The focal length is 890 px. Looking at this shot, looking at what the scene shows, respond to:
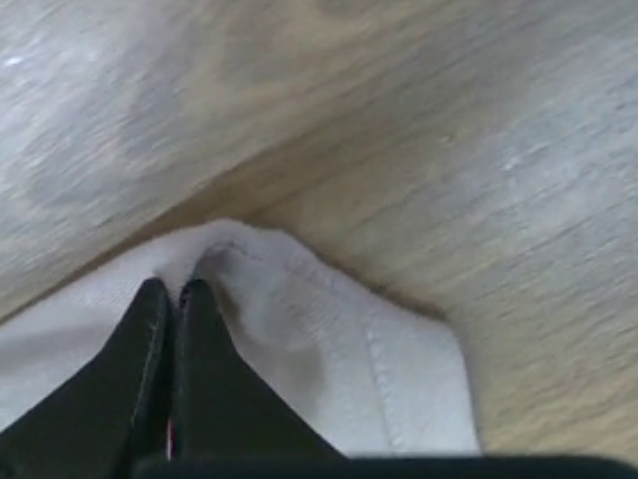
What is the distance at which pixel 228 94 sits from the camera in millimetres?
159

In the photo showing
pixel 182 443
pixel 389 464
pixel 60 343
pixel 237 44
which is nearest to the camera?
pixel 389 464

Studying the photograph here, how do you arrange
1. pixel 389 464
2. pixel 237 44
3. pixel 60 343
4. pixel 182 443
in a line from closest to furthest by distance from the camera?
pixel 389 464 < pixel 182 443 < pixel 237 44 < pixel 60 343

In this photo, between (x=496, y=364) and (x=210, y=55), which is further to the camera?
(x=496, y=364)

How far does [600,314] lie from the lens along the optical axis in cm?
17.4

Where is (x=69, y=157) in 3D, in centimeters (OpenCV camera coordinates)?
(-4.8, -1.5, 16.5)

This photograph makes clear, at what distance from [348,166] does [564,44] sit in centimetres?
4.2

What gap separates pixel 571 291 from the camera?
17.3cm

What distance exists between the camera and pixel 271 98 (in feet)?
0.523

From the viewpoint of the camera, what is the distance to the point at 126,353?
0.362ft

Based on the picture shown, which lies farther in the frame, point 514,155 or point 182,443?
point 514,155

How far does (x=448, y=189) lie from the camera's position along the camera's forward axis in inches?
6.52

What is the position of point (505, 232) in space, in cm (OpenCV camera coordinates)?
(3.4, -0.1, 16.8)

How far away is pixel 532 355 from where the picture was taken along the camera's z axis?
178 millimetres

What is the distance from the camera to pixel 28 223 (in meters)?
0.170

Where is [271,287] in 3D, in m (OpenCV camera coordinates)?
(-0.009, 0.009, 0.171)

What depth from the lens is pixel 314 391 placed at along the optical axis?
0.179 m

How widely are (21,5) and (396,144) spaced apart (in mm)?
72

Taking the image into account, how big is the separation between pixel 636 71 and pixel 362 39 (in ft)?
0.153

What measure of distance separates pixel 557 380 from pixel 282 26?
0.283 ft

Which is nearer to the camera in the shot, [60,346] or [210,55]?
[210,55]

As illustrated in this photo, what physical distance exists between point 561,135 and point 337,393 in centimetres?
6.5

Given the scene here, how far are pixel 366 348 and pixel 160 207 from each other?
1.89 inches
